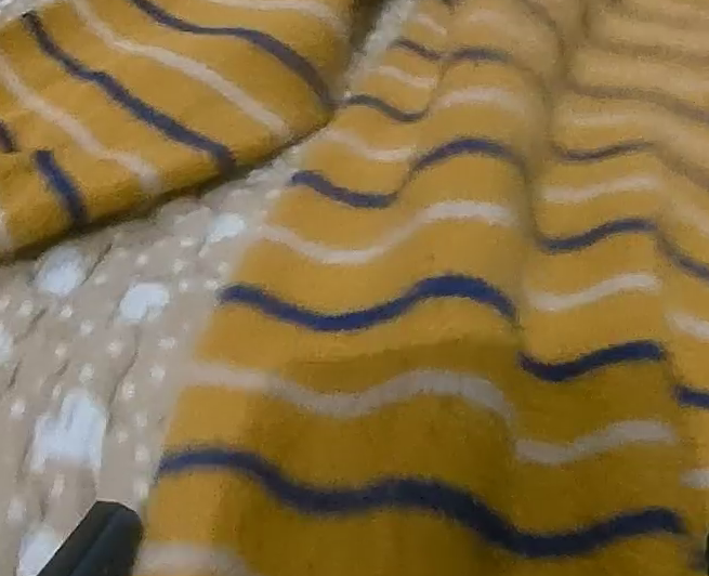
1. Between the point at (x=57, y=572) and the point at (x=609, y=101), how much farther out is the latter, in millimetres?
About 104 mm
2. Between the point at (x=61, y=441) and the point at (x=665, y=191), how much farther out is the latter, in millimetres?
About 31 mm
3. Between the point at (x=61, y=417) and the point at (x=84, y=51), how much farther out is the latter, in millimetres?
About 69 mm
